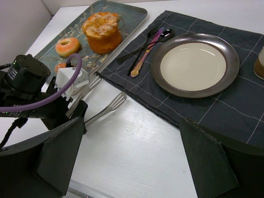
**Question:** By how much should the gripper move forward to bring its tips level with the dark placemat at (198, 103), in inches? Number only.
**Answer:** 6.5

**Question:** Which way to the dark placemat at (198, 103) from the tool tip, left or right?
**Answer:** right

